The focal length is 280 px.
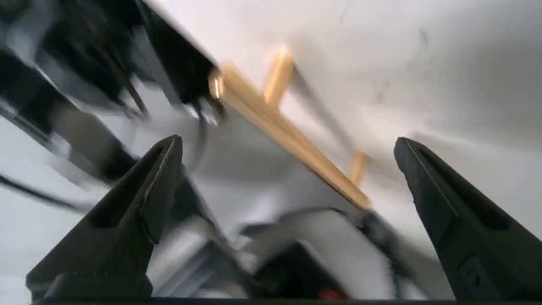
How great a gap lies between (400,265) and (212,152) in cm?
58.0

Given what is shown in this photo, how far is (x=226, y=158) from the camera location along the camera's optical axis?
2.867ft

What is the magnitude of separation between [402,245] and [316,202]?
0.271 m

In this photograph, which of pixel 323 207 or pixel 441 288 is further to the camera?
pixel 323 207

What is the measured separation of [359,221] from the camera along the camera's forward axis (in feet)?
2.460

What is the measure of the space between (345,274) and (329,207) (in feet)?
0.607

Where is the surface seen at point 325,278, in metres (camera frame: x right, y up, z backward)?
(0.147, -0.339, -0.743)

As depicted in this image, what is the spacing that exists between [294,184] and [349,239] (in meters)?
0.267

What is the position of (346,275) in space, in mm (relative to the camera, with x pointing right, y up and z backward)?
(196, -320, -714)

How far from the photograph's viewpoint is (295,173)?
37.75 inches

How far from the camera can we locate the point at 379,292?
650 millimetres

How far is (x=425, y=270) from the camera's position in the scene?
0.612 m

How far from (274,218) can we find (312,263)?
209 millimetres

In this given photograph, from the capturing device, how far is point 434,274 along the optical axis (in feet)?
1.968

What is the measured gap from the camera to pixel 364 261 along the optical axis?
70.0 cm

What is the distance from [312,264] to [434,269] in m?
0.302

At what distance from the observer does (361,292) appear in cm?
67.4

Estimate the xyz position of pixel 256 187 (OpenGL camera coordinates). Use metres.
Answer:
(-0.051, -0.129, -0.996)

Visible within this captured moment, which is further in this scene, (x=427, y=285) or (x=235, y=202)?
(x=235, y=202)

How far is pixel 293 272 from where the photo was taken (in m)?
0.806

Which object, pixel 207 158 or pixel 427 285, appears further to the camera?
pixel 207 158
